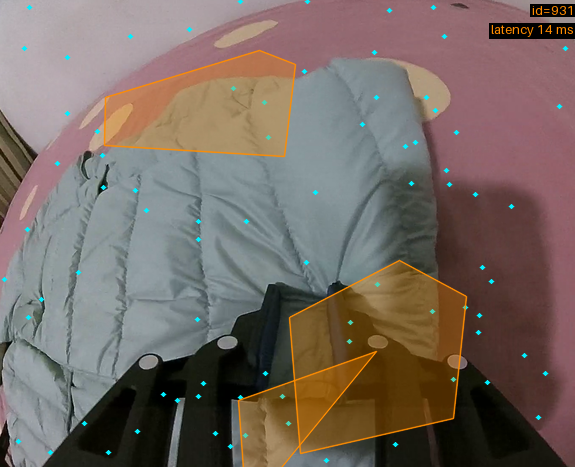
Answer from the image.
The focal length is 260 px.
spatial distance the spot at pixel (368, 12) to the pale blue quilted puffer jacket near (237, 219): 377 mm
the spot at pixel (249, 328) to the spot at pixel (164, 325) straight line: 53 mm
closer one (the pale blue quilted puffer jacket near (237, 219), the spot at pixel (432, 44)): The pale blue quilted puffer jacket near (237, 219)
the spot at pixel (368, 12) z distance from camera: 268 mm
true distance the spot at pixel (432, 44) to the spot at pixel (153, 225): 317 mm
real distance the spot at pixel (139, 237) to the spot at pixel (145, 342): 66 mm
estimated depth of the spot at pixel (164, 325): 108 mm
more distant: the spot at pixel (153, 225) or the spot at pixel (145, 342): The spot at pixel (153, 225)
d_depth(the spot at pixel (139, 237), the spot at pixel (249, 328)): 59 mm
